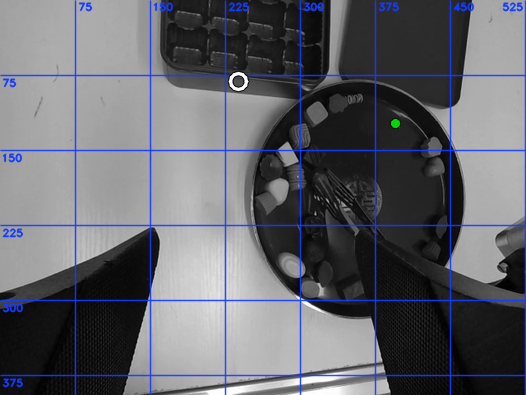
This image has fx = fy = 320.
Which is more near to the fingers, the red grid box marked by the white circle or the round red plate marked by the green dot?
The red grid box
